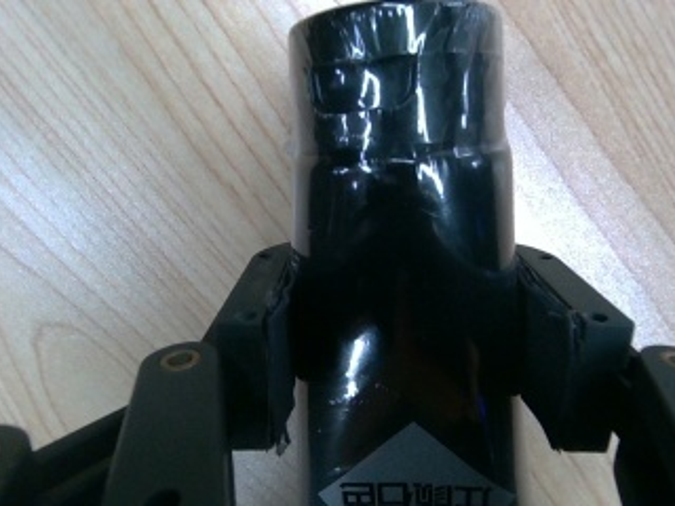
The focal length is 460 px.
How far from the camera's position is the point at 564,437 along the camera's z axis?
0.231 ft

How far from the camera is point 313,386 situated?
79 mm

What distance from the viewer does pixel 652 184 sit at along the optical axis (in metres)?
0.103

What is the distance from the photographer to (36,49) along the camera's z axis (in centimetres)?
10.9

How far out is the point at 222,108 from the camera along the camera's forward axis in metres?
0.108

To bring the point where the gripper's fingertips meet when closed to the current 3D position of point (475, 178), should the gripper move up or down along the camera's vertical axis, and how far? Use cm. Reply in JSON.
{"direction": "up", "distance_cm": 1.8}

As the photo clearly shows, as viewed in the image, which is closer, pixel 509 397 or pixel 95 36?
pixel 509 397

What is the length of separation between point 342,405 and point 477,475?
0.025m

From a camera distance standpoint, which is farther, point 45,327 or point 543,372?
point 45,327

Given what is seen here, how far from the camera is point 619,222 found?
0.341ft

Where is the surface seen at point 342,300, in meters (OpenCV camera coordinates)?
(0.001, 0.008, 0.074)

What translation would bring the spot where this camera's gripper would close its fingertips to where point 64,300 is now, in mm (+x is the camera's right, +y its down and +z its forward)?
(-81, 5, 3)

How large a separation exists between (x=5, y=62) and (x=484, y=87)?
4.29 inches

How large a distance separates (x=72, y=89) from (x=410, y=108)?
8.5cm

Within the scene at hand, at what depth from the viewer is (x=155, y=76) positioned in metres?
0.108

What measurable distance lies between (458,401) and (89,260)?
9.2cm

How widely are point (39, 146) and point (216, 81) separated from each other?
0.148ft

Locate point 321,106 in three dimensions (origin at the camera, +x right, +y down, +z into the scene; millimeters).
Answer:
(-2, -23, 71)

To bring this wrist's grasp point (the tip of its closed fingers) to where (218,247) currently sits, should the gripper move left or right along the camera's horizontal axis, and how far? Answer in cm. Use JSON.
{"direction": "left", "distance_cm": 4.3}

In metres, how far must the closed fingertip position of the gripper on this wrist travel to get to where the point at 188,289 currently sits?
0.051

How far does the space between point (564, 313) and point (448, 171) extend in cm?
2.8

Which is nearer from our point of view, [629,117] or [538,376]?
[538,376]

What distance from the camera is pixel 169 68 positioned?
107mm

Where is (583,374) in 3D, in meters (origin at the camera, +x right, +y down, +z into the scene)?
(0.037, 0.018, 0.067)

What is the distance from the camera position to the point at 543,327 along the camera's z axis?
74mm
